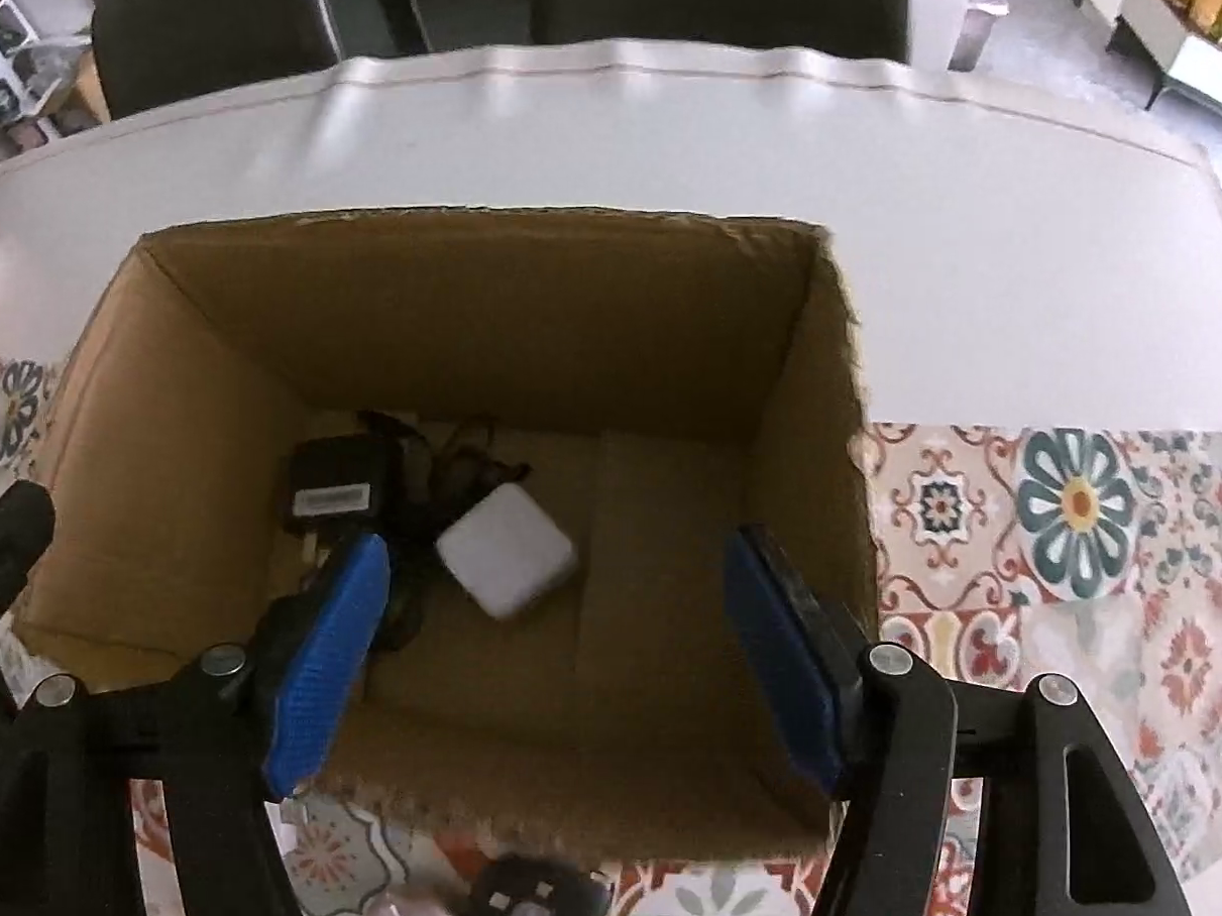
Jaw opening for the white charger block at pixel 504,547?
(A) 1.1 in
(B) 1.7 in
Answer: (B) 1.7 in
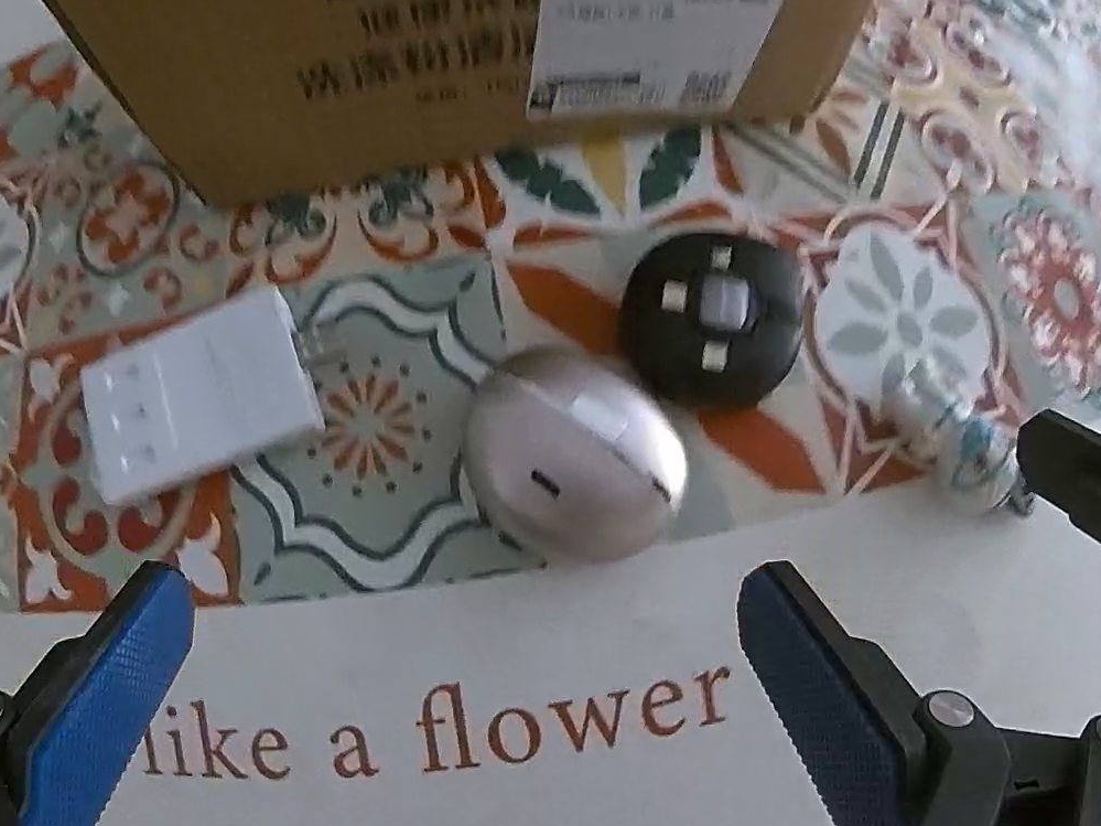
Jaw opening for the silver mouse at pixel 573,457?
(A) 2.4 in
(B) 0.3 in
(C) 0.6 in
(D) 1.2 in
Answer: (A) 2.4 in
